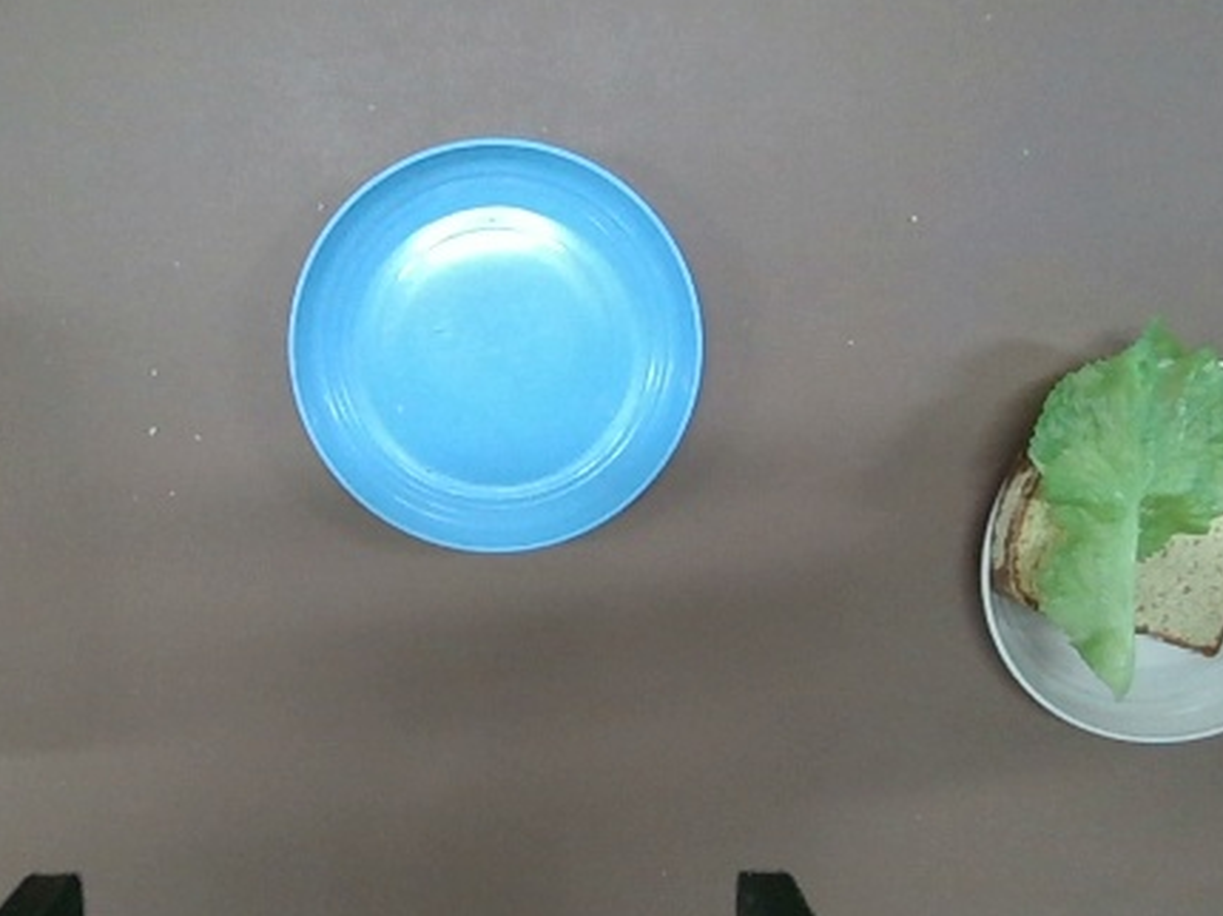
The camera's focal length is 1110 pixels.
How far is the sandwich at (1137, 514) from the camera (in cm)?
52.7
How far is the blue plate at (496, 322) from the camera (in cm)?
53.6
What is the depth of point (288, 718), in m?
0.593
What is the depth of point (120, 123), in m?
0.534
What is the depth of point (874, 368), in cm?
55.2
